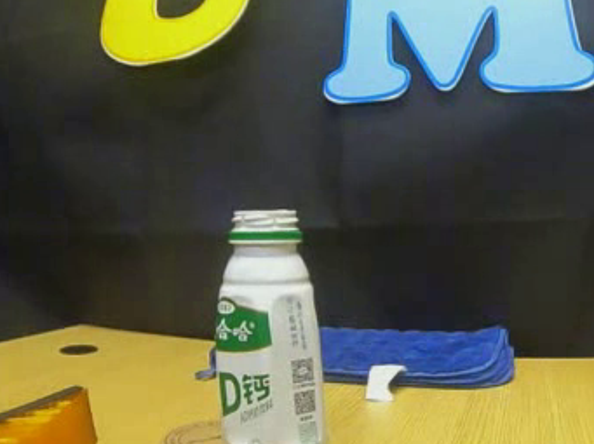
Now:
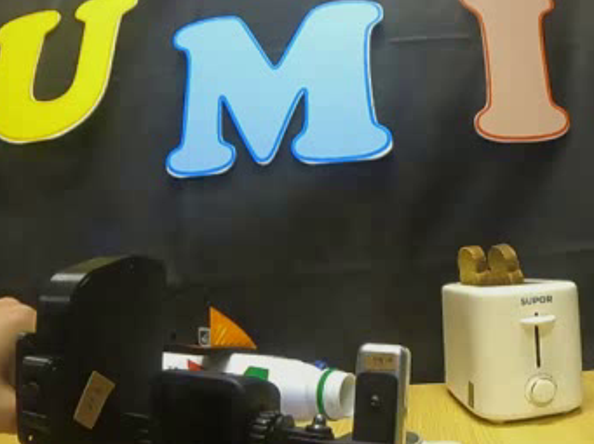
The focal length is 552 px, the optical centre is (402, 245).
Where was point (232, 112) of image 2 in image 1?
[405, 30]
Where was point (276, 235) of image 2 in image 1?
[456, 175]
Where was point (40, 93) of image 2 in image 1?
[167, 10]
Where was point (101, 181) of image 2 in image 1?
[241, 109]
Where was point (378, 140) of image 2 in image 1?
[583, 68]
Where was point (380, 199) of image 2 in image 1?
[581, 139]
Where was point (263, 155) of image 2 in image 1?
[445, 80]
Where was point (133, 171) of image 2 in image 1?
[280, 97]
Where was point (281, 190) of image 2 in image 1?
[464, 122]
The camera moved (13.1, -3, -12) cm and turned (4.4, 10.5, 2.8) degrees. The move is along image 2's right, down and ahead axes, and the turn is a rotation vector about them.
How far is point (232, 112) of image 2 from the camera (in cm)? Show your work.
Match in image 1: (405, 30)
Lens distortion: too large to triangulate
Depth ≈ 82.4 cm
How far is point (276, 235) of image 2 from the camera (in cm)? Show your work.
Match in image 1: (456, 175)
Lens distortion: too large to triangulate
Depth ≈ 81.8 cm
